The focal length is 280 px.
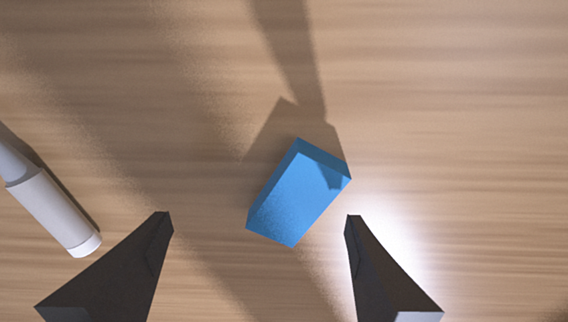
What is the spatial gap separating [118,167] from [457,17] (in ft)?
0.55

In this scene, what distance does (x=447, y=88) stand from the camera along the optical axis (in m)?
0.12

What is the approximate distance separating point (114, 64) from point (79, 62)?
0.01m

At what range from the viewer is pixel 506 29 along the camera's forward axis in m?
0.11

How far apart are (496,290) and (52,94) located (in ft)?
0.93

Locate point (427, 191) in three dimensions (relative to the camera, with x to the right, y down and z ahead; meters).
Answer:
(0.076, 0.016, 0.148)

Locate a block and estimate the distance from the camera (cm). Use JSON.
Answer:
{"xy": [297, 193], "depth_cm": 13.2}

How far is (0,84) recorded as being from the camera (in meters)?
0.12

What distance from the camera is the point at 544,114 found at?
12.4cm

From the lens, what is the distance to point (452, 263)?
178mm

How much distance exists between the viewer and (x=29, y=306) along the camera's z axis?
0.711ft

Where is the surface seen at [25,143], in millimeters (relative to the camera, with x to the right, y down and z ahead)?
(-129, -9, 139)

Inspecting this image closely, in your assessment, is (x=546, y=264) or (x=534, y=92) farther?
(x=546, y=264)

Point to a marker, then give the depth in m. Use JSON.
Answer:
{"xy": [47, 202], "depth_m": 0.141}

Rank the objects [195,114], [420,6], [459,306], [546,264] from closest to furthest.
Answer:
[420,6] → [195,114] → [546,264] → [459,306]

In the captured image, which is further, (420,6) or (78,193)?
(78,193)

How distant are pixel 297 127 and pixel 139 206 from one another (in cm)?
10.2

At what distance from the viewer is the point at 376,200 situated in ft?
0.50

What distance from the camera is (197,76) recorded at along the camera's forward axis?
0.12m
